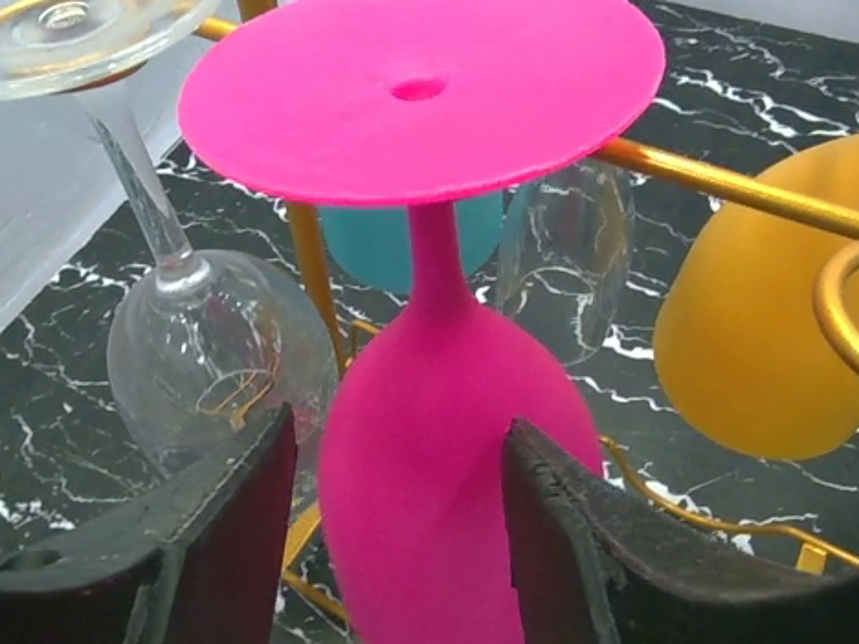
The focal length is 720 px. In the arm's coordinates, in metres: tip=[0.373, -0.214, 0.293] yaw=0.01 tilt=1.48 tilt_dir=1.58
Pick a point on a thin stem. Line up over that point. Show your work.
Thin stem: at (105, 103)
Going straight down, the gripper lands at: (394, 433)
Gap right in the picture ≈ -0.056 m
Gap up in the picture ≈ 0.054 m
Picture right, in the arm's axes = (cos(yaw), sin(yaw)) = (cos(0.01), sin(0.01)) = (1.000, 0.010)
Picture up, in the arm's axes = (-sin(yaw), cos(yaw)) = (-0.010, 1.000)
Move = gap right × picture right + gap up × picture up = -0.056 × (1.000, 0.010) + 0.054 × (-0.010, 1.000) = (-0.057, 0.053) m
Target = tip + move = (0.373, -0.214) + (-0.057, 0.053) = (0.316, -0.161) m
Length of the move = √((-0.057)² + 0.053²) = 0.078 m
Lined up before moving (within 0.02 m)? 0.078 ≥ 0.02, so no
